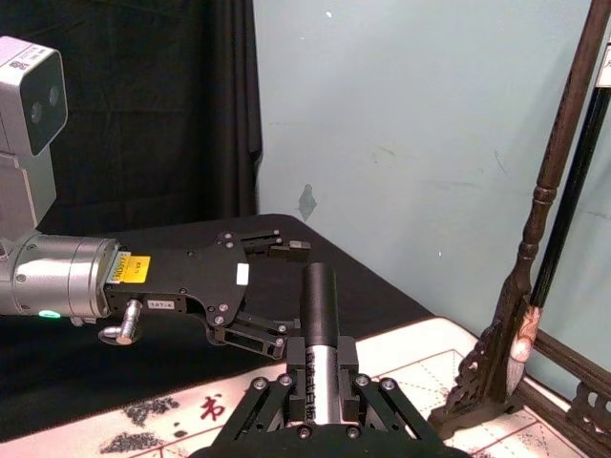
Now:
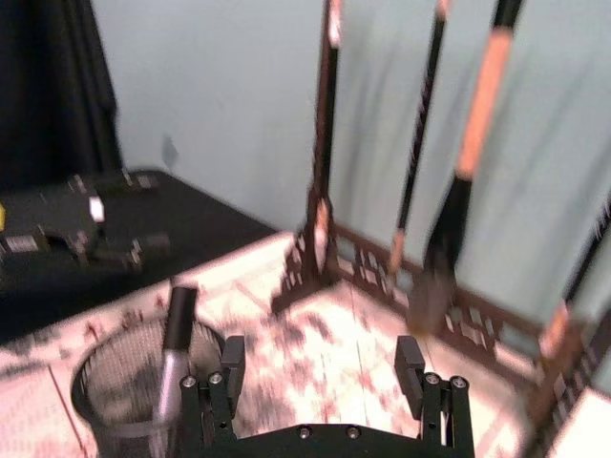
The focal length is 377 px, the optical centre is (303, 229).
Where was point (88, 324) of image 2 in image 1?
[207, 402]
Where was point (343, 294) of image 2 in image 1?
[529, 430]
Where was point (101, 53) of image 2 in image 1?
[255, 104]
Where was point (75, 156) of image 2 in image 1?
[218, 198]
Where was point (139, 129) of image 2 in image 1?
[280, 177]
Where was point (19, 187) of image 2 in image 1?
[167, 223]
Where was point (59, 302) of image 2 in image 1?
[183, 364]
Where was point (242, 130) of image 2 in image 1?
[394, 187]
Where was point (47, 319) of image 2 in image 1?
[168, 383]
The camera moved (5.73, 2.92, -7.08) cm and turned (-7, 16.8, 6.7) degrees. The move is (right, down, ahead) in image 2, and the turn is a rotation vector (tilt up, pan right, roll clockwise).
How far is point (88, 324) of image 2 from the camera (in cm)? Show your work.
Match in image 1: (207, 402)
Lens distortion: small
Without the rotation = (207, 402) rotated by (7, -16.8, -6.7) degrees = (106, 382)
Parallax in y = 382 - 324 = 58 px
Pixels from centre = 382 - 229 = 153 px
Depth = (focal length × move down - pixels from centre × move ahead) / parallax = (377 × 2.92 - 153 × (-7.08)) / 58 = (1100.84 - (-1083.24)) / 58 = 2184.08 / 58 = 37.7 cm
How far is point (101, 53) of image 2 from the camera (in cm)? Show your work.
Match in image 1: (255, 104)
Lens distortion: small
Without the rotation = (255, 104) rotated by (7, -16.8, -6.7) degrees = (109, 50)
Parallax in x = 109 - 101 = 8 px, too small to triangulate
Depth ≈ 80.6 cm
